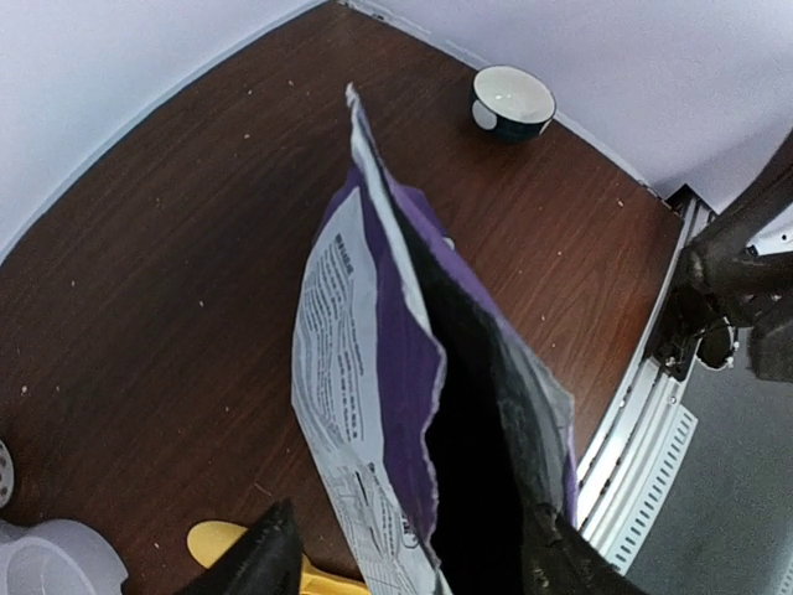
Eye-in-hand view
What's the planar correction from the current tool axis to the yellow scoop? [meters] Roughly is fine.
Left: 0.18 m / down: 0.24 m
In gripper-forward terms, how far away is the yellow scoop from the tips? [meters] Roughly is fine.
Around 0.14 m
